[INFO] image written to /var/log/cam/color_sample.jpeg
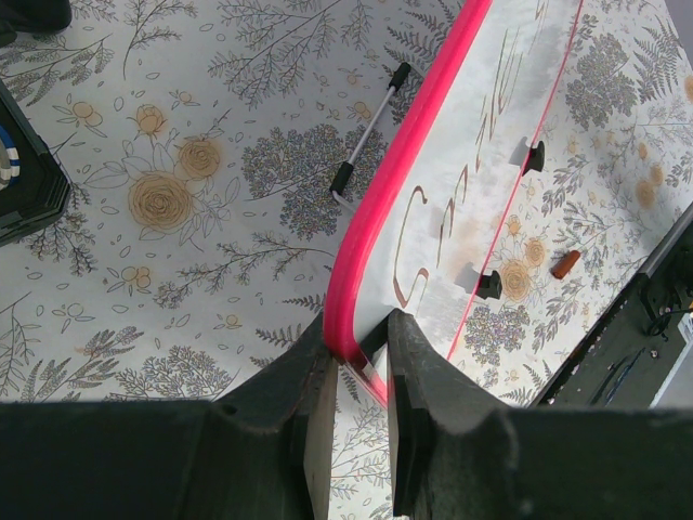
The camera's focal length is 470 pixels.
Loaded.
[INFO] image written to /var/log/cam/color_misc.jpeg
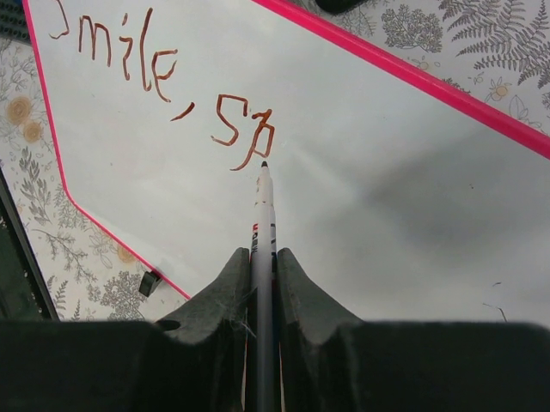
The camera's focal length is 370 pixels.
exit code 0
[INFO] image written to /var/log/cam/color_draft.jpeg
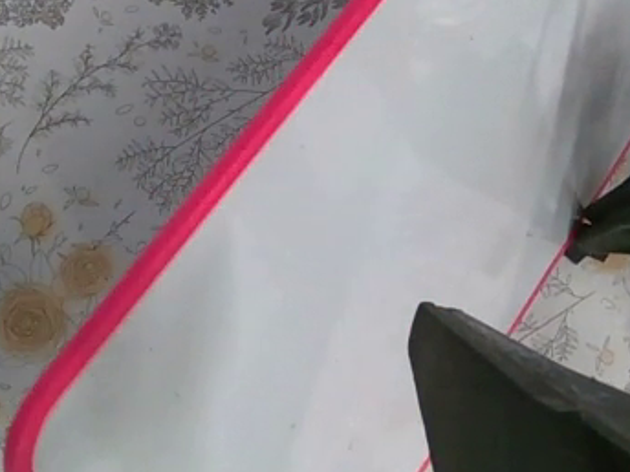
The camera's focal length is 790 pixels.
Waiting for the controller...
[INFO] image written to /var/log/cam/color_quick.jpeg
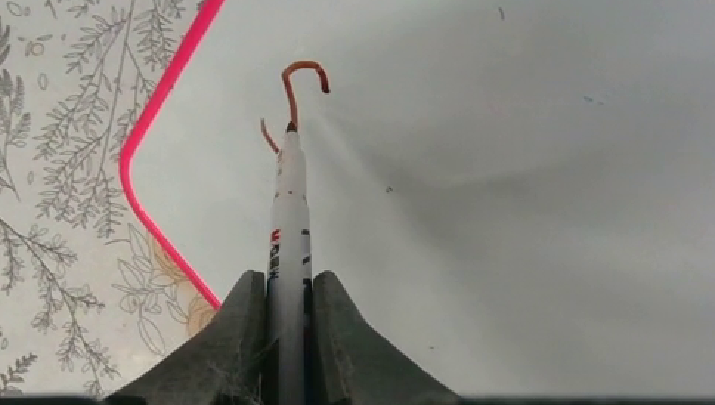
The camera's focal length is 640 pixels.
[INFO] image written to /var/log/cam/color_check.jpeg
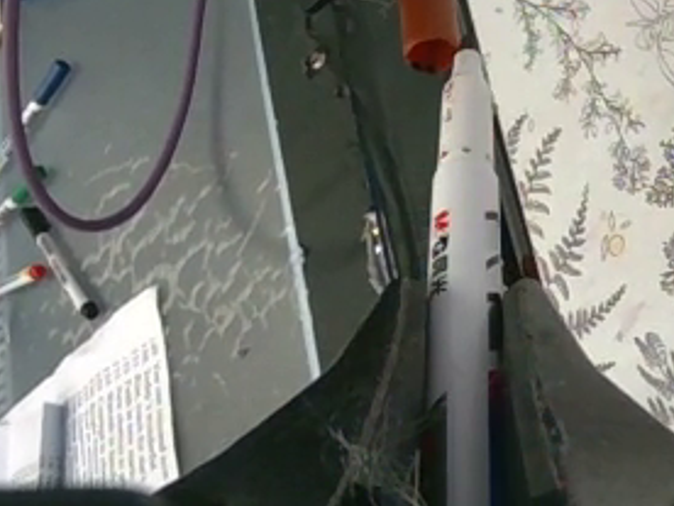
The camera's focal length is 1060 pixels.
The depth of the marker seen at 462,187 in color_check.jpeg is 151 millimetres.
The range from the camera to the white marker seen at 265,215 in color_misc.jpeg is 154 millimetres.
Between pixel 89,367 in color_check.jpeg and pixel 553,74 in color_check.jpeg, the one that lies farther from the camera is pixel 89,367 in color_check.jpeg.
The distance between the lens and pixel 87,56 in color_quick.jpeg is 299 millimetres.
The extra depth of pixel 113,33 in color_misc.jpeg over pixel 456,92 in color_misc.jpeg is 84 millimetres.
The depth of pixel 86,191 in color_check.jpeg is 739 millimetres.
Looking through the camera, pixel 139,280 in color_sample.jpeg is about 307 millimetres away.
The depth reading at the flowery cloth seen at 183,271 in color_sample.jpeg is 320 millimetres.
